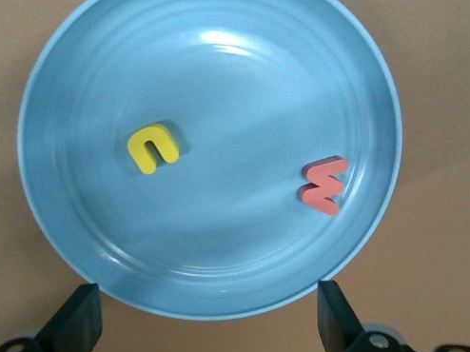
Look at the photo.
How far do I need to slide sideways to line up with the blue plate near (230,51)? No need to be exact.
1 cm to the right.
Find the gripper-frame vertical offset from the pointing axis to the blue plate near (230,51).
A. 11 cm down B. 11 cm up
B. 11 cm up
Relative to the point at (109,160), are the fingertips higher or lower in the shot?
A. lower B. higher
A. lower
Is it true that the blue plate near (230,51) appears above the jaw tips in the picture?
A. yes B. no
A. yes
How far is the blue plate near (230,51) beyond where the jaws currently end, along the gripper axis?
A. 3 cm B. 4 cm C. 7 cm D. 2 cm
B. 4 cm
